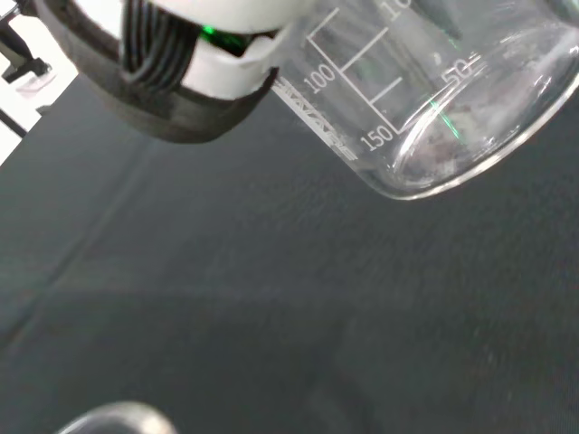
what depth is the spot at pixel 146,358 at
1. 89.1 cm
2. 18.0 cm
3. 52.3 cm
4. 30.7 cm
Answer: 4
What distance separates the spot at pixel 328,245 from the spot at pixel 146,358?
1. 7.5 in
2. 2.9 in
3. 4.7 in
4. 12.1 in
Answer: 3
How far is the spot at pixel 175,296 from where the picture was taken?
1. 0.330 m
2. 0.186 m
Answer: 1
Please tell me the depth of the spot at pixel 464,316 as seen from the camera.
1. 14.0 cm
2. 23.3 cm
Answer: 2
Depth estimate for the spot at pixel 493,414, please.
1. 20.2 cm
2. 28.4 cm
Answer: 1
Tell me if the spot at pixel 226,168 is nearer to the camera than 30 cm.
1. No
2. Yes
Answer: 1
